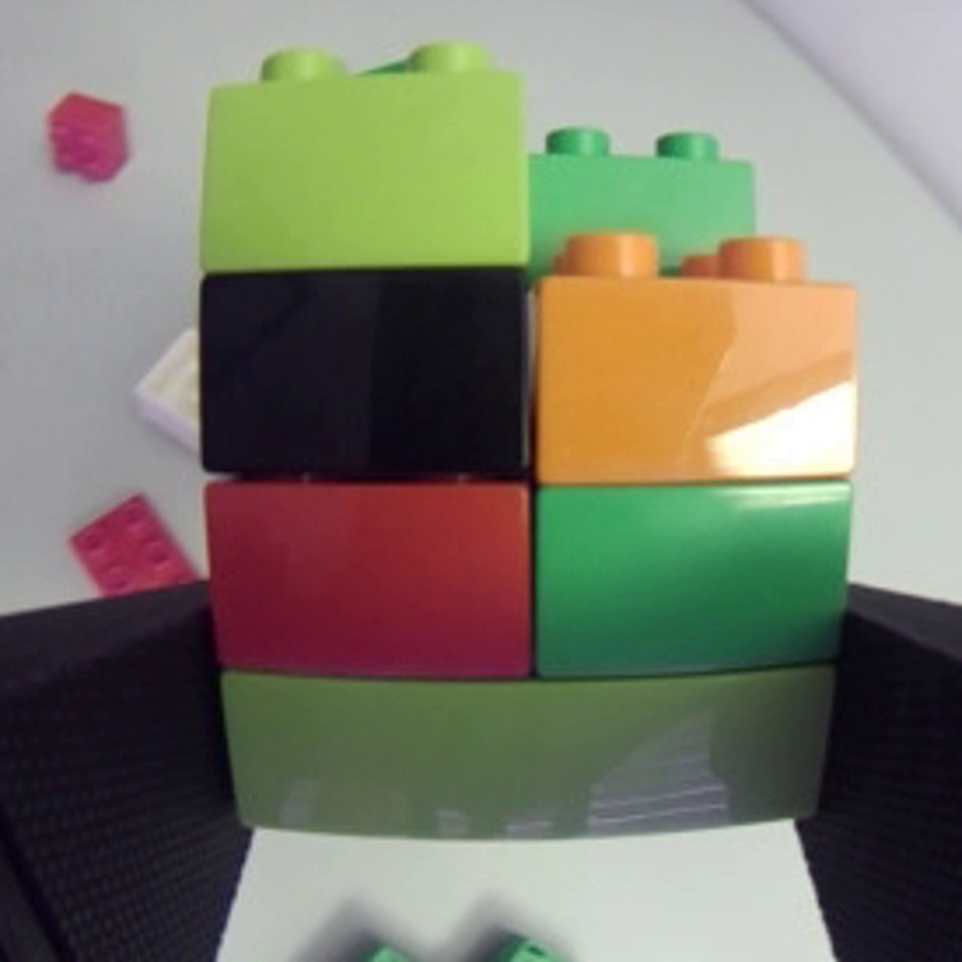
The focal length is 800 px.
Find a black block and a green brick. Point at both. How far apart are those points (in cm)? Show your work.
Black block: at (365, 365), depth ≈ 7.8 cm
Green brick: at (690, 575), depth ≈ 7.9 cm
Gap across the image ≈ 3.9 cm
Depth gap = 7.9 - 7.8 = 0.1 cm
Straight-line distance = sqrt(gap across the image^2 + depth gap^2) = sqrt(3.9^2 + 0.1^2) = 3.9 cm
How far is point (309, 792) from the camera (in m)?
0.078
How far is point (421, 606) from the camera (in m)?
0.078
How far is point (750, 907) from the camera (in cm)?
22.3
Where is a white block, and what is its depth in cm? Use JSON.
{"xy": [169, 383], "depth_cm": 24.8}
